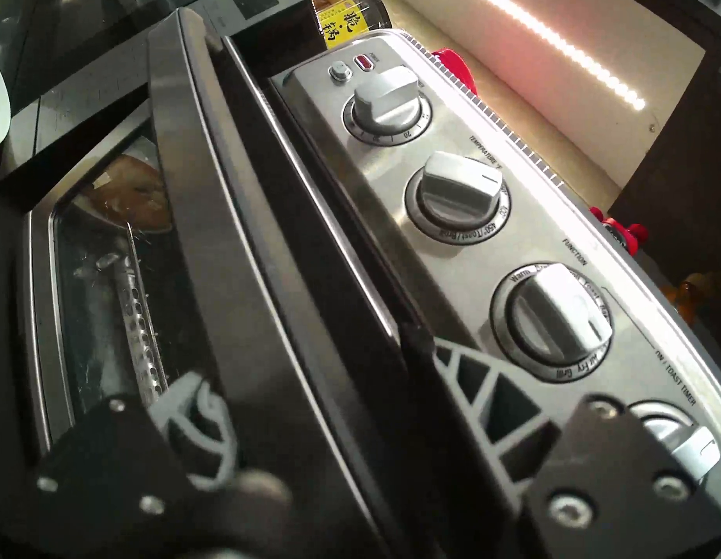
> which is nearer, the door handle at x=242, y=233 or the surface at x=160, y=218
the door handle at x=242, y=233
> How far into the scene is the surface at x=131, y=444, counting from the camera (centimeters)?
6.6 cm
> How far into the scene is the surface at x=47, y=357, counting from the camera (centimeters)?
19.1 cm
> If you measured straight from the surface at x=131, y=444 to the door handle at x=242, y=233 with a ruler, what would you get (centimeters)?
5.5 cm
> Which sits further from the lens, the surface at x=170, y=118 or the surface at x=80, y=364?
the surface at x=80, y=364
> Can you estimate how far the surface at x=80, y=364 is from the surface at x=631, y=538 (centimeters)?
23.8 cm
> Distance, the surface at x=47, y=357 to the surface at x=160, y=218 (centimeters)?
10.4 cm
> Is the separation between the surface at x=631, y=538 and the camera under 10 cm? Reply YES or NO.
YES
